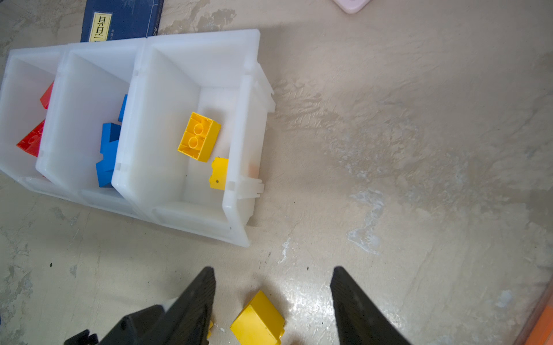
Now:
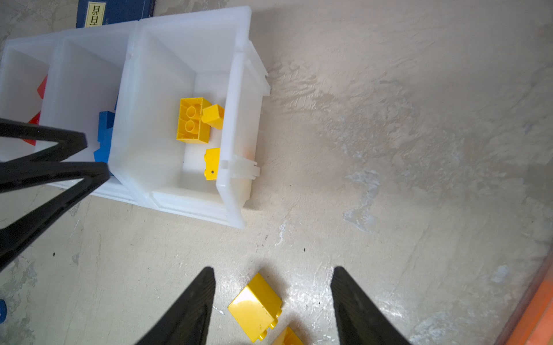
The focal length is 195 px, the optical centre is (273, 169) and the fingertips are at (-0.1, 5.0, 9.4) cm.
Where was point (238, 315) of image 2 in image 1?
[240, 335]
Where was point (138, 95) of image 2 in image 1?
[145, 112]
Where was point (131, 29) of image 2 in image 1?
[138, 46]
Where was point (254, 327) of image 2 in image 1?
out of view
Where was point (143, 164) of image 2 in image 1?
[147, 179]
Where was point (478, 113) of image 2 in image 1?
[481, 137]
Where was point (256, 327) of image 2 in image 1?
out of view
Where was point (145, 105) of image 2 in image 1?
[151, 121]
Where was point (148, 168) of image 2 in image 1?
[152, 183]
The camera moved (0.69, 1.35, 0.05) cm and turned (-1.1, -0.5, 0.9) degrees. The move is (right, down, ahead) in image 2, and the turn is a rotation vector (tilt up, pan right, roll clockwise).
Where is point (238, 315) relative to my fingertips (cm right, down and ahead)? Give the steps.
In image 1: (240, 335)
Lens distortion: small
Without the rotation = (240, 335) rotated by (1.1, 0.5, -0.9) degrees = (245, 329)
Disparity in y = 329 - 315 = 14 px
Pixels from centre = 329 - 169 = 160 px
Depth = (focal length * move down - pixels from centre * move ahead) / disparity = (195 * 1.35 - 160 * 0.05) / 14 = (263.25 - 8) / 14 = 255.25 / 14 = 18.2 cm
Right of the camera: about -3.2 cm
Down from the camera: about 12.7 cm
From the fingertips = (right, down, depth) - fingertips = (-3.2, 12.7, 18.2) - (-0.1, 5.0, 9.4) = (-3.1, 7.7, 8.8) cm
Would closing now pinch that exact spot? no
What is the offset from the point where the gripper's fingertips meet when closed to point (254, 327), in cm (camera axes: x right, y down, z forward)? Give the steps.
In image 1: out of view, so can't triangulate
Depth by eye: about 18.4 cm
Right of the camera: about -1.8 cm
Down from the camera: about 14.0 cm
From the fingertips = (right, down, depth) - fingertips = (-1.8, 14.0, 18.4) - (-0.1, 5.0, 9.4) = (-1.7, 9.0, 9.0) cm
Would closing now pinch that exact spot? no
